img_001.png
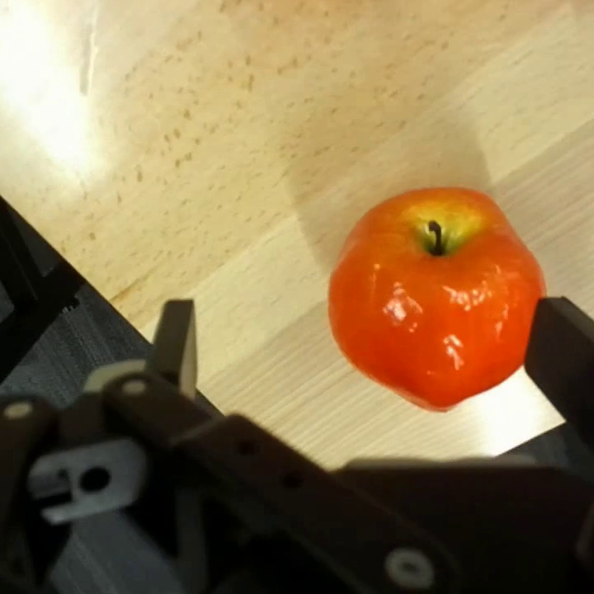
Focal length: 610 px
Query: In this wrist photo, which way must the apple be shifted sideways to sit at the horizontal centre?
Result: left
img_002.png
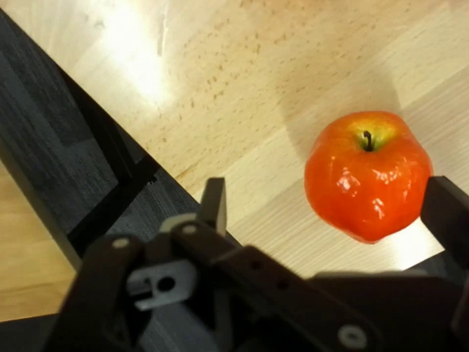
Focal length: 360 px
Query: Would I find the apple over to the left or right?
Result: right
